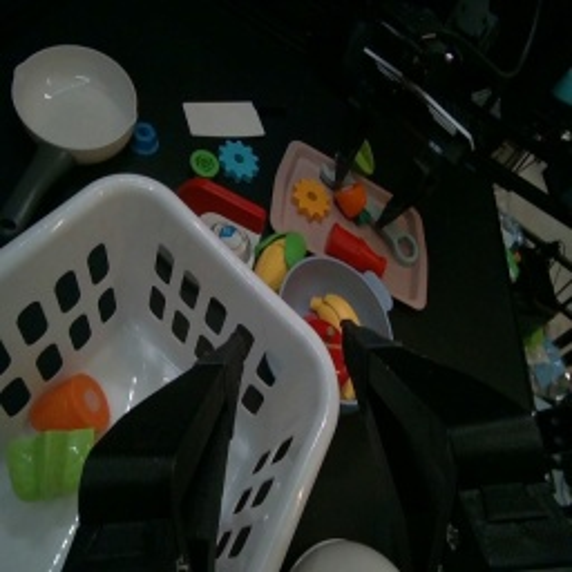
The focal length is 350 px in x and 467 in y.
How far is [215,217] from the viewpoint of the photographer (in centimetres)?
34.6

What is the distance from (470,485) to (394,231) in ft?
1.422

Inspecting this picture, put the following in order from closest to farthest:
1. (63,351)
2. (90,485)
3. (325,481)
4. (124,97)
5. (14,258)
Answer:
(90,485), (14,258), (63,351), (325,481), (124,97)

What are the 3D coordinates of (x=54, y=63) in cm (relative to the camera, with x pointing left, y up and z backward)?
(25.4, 18.5, -38.0)

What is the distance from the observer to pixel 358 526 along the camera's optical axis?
310 mm

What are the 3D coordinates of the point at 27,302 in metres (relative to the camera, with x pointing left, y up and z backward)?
(0.152, -0.006, -0.204)

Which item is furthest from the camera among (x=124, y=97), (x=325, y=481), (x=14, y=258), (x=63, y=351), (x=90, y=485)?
(x=124, y=97)

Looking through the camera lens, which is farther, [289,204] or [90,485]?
[289,204]

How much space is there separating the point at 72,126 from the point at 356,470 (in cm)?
39.3

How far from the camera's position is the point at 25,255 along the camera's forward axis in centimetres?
19.1

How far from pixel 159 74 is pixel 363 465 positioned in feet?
1.421

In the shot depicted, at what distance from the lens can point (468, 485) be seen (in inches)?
2.82

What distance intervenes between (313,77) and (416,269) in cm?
29.8

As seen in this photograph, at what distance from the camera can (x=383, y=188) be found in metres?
0.520

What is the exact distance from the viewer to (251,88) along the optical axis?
0.511 m

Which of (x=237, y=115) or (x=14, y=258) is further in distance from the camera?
(x=237, y=115)

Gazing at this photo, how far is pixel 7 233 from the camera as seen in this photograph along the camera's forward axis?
288 millimetres

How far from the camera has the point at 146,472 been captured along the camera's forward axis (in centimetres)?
7.0

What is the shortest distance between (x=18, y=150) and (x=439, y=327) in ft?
1.618

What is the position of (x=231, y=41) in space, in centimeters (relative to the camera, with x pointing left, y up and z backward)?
(8.7, 29.1, -54.5)

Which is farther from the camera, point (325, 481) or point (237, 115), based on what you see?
point (237, 115)

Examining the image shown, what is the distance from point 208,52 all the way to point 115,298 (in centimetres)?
35.9

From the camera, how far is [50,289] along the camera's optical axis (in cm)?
21.5
